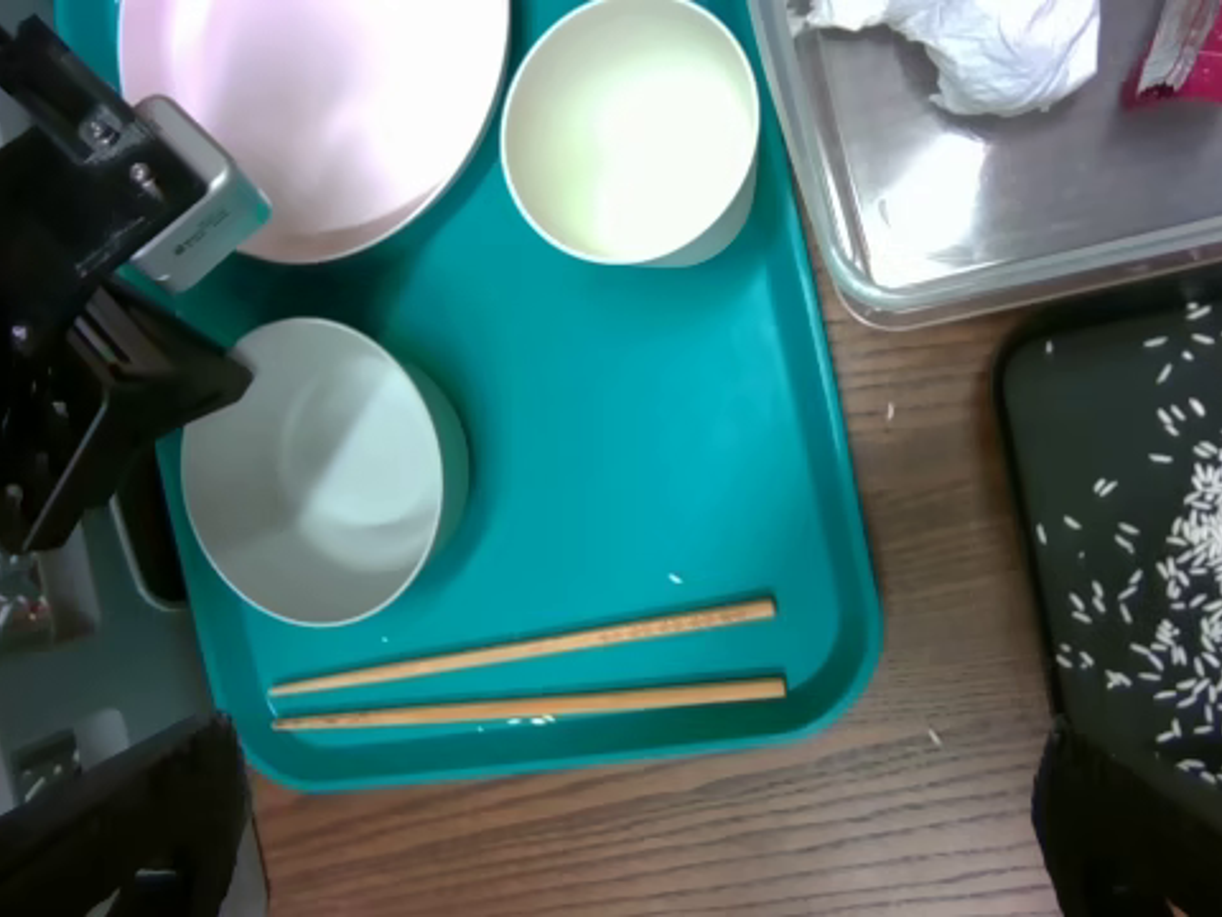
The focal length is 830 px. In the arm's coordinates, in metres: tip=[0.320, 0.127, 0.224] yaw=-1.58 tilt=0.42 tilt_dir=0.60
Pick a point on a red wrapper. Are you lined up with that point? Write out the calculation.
Red wrapper: at (1207, 62)
Where the gripper would land: (788, 495)
Gap right in the picture: about 0.117 m
Gap up in the picture: about 0.133 m
Picture right, in the arm's axes = (cos(yaw), sin(yaw)) = (cos(-1.58), sin(-1.58)) = (-0.009, -1.000)
Picture up, in the arm's axes = (-sin(yaw), cos(yaw)) = (1.000, -0.009)
Move = gap right * picture right + gap up * picture up = 0.117 * (-0.009, -1.000) + 0.133 * (1.000, -0.009) = (0.132, -0.118) m
Target = tip + move = (0.320, 0.127) + (0.132, -0.118) = (0.452, 0.009) m
Distance to move = sqrt(0.132^2 + (-0.118)^2) = 0.177 m
Lined up (within 0.02 m)? 0.177 >= 0.02, so no
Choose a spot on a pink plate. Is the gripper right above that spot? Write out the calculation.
Pink plate: at (334, 87)
Where the gripper would land: (788, 495)
Gap right in the picture: about -0.195 m
Gap up in the picture: about 0.167 m
Picture right, in the arm's axes = (cos(yaw), sin(yaw)) = (cos(-1.58), sin(-1.58)) = (-0.009, -1.000)
Picture up, in the arm's axes = (-sin(yaw), cos(yaw)) = (1.000, -0.009)
Move = gap right * picture right + gap up * picture up = -0.195 * (-0.009, -1.000) + 0.167 * (1.000, -0.009) = (0.169, 0.193) m
Target = tip + move = (0.320, 0.127) + (0.169, 0.193) = (0.489, 0.320) m
Distance to move = sqrt(0.169^2 + 0.193^2) = 0.257 m
Lined up (within 0.02 m)? 0.257 >= 0.02, so no
